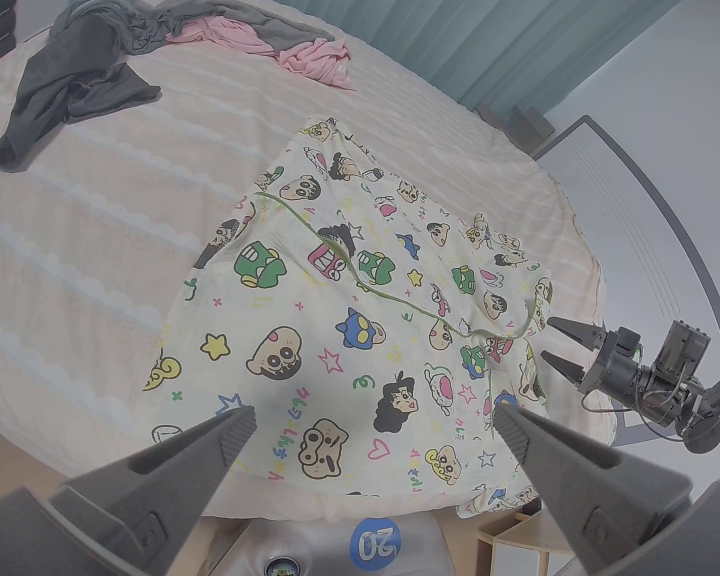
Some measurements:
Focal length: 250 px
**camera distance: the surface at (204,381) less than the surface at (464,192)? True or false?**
true

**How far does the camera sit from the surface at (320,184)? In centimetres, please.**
The depth is 28 centimeters.

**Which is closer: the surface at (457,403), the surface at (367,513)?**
Going with the surface at (367,513).

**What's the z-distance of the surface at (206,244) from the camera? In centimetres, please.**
Roughly 22 centimeters.

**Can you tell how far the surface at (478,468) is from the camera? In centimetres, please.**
I'd estimate 24 centimeters.

